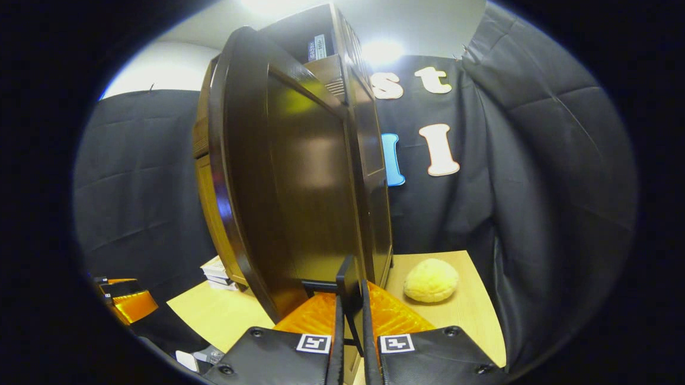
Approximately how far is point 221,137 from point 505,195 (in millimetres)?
1072

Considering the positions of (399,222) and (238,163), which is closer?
(238,163)

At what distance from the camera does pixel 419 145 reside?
927 millimetres

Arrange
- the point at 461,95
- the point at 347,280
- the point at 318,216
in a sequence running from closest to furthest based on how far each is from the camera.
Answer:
the point at 347,280
the point at 318,216
the point at 461,95

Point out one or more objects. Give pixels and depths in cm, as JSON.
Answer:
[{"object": "table", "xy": [471, 307], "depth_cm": 35.6}, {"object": "yellow fluffy ball", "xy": [431, 281], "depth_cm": 44.8}]

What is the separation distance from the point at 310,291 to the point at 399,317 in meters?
0.067

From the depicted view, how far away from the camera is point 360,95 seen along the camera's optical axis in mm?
382

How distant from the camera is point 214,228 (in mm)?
550

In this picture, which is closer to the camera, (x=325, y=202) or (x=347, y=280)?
(x=347, y=280)

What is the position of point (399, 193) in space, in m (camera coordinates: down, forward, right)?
(0.007, 0.966, 0.298)

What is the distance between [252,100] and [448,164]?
101.7cm

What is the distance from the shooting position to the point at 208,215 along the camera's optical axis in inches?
21.58

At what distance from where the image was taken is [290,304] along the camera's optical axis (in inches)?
3.97

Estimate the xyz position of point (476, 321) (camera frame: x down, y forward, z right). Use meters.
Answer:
(0.390, 0.291, 0.357)

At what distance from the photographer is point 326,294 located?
0.369 feet

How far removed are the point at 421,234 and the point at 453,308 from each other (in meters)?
0.598

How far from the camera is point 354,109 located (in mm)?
327

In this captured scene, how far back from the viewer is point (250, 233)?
0.300 ft
